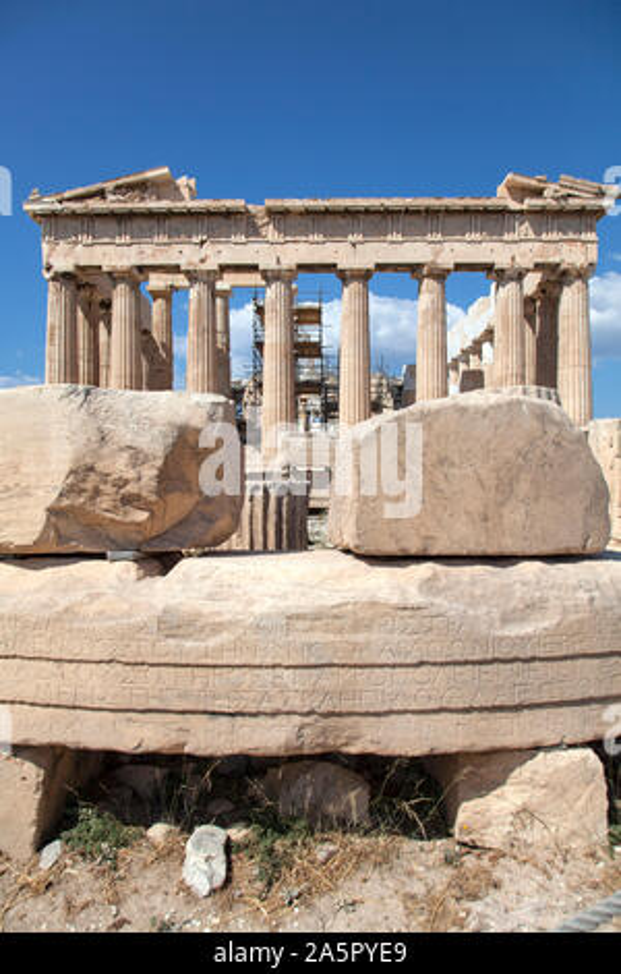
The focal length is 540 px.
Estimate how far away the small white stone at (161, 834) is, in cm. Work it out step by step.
Opposite edges: (145, 834), (177, 834)
Actual span ~ 14.1 cm
Apparent span = 177 - 145 = 32 px
Distance = focal length * actual span / apparent span = 540 * 14.1 / 32 = 237.9 cm
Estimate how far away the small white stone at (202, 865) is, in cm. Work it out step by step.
Opposite edges: (205, 825), (204, 898)
Actual span ~ 29.2 cm
Apparent span = sqrt((205 - 204)**2 + (898 - 825)**2) = 73 px
Distance = focal length * actual span / apparent span = 540 * 29.2 / 73 = 216.0 cm
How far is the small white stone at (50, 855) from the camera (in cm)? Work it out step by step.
Opposite edges: (60, 840), (40, 870)
Actual span ~ 15.3 cm
Apparent span = sqrt((60 - 40)**2 + (870 - 840)**2) = 36 px
Distance = focal length * actual span / apparent span = 540 * 15.3 / 36 = 229.5 cm
